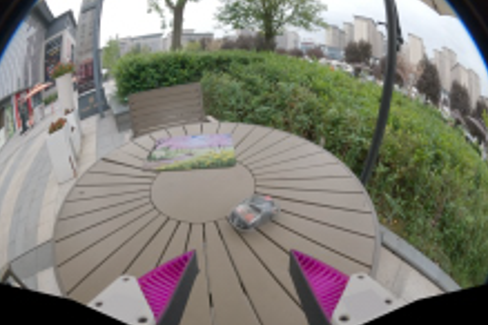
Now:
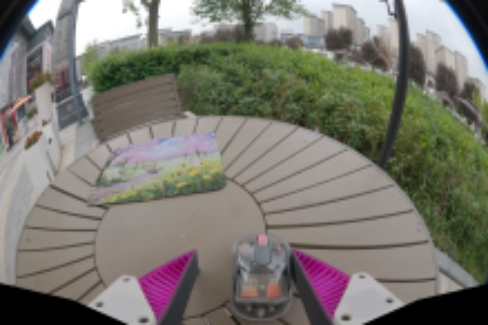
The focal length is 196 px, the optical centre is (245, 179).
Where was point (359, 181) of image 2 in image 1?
[324, 171]
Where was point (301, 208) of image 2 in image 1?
[279, 180]
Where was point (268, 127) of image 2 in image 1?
[270, 133]
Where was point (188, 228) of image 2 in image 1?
[212, 183]
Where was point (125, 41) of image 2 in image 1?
[147, 38]
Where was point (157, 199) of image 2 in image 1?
[193, 169]
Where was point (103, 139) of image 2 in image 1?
[137, 131]
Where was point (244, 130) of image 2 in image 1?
[253, 133]
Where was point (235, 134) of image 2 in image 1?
[245, 136]
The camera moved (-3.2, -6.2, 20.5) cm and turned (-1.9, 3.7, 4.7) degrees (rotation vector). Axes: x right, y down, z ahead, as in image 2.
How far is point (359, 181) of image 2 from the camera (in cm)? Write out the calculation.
Match in image 1: (324, 171)
Lens distortion: too large to triangulate
Estimated depth ≈ 32.6 cm
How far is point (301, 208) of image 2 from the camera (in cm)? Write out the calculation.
Match in image 1: (279, 180)
Lens distortion: small
With the camera's turn undone = (279, 180) rotated by (1.9, -3.7, -4.7) degrees = (266, 171)
Parallax in y = 171 − 208 = -37 px
Pixels from centre = 171 − 179 = -8 px
Depth = (focal length × move down − pixels from centre × move ahead) / parallax = (196 × (-6.2) − (-8) × 20.5) / (-37) = (-1215.2 − (-164)) / (-37) = -1051.2 / (-37) = 28.4 cm
